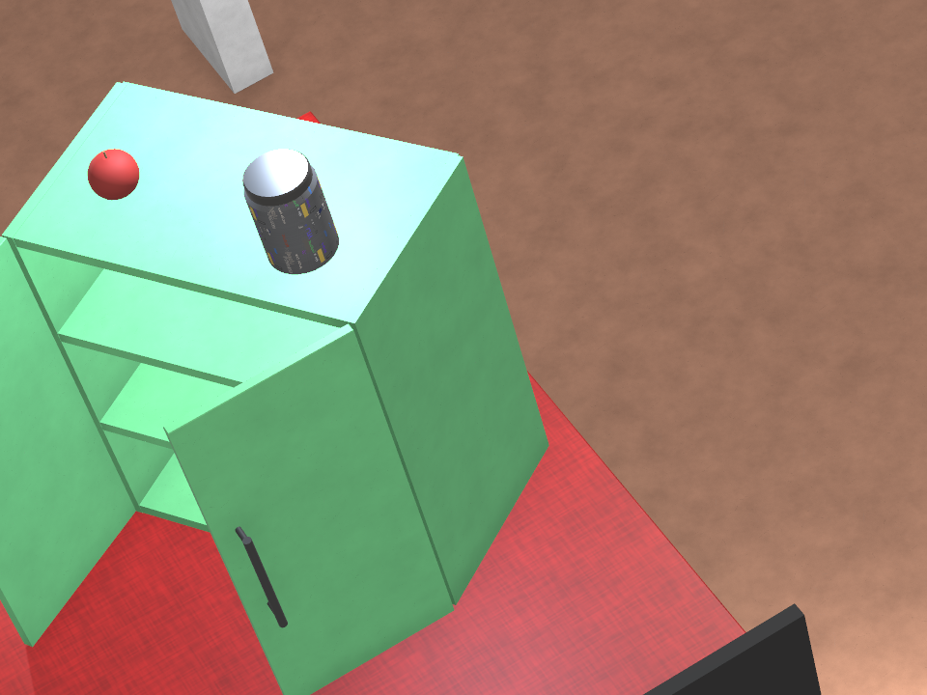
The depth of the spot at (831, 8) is 5.11 m.
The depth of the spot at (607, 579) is 3.61 m.
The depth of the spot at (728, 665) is 3.26 m.
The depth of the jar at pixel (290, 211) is 3.24 m.
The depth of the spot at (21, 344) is 3.54 m.
